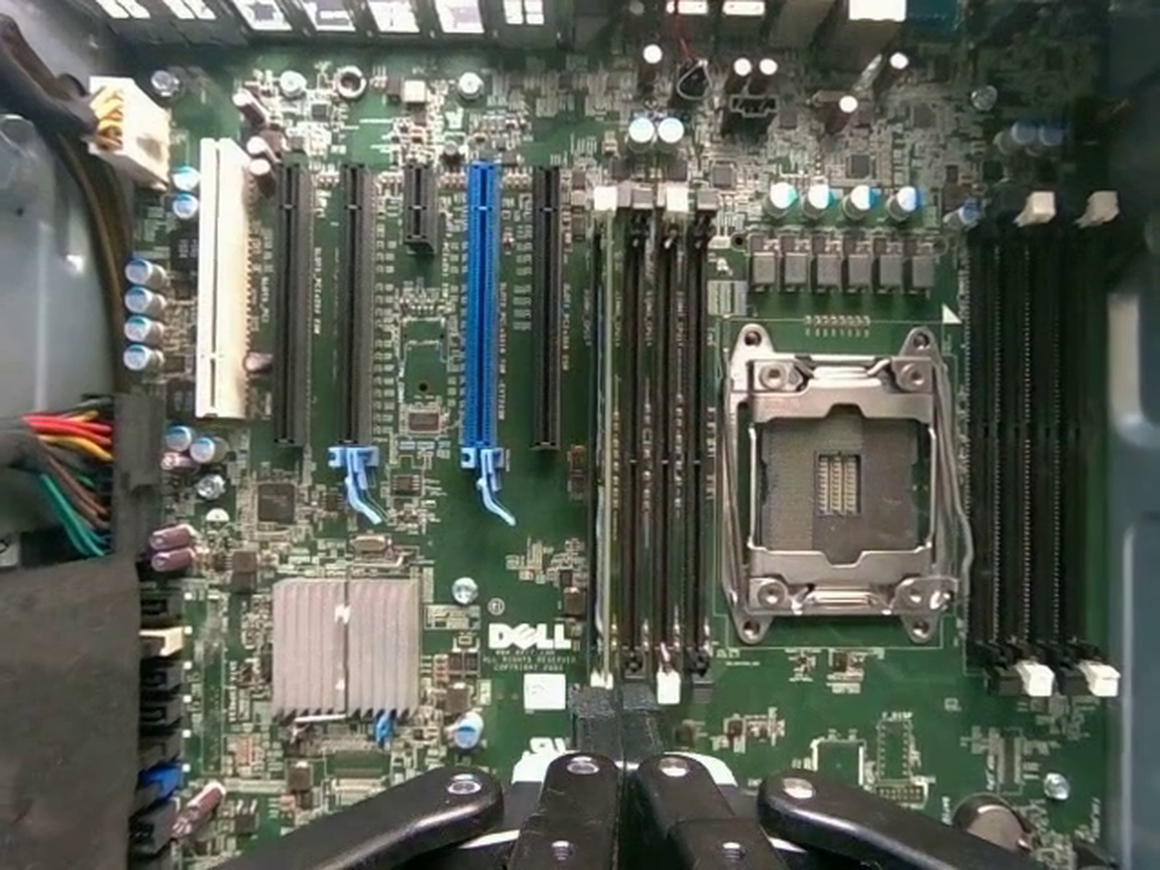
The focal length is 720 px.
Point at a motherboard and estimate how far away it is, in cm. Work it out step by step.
Position in the image: (662, 357)
Endpoints: (165, 435), (1101, 435)
Size in the image = 1101 - 165 = 936 px
Actual size ~ 30.7 cm
Distance from the camera = focal length * actual size / size in the image = 720 * 30.7 / 936 = 23.6 cm
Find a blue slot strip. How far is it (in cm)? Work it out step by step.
Position in the image: (481, 454)
Endpoints: (473, 164), (488, 509)
Size in the image = sqrt((488 - 473)**2 + (509 - 164)**2) = 345 px
Actual size ~ 11.0 cm
Distance from the camera = focal length * actual size / size in the image = 720 * 11.0 / 345 = 23.0 cm
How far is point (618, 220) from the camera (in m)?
0.234
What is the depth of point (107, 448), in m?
0.210
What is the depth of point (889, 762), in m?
0.235
